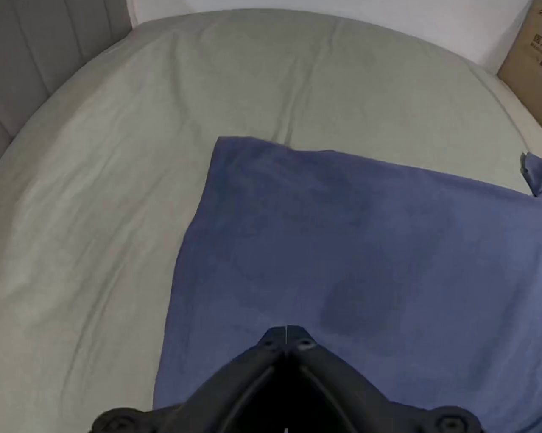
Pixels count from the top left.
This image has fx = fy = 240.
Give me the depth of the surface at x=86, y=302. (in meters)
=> ~0.147m
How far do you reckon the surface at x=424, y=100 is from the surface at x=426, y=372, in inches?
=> ~15.4in
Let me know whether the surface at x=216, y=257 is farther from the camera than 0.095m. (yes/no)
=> Yes
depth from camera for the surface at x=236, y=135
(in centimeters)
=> ~24.0cm
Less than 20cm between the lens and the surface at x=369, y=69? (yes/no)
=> No
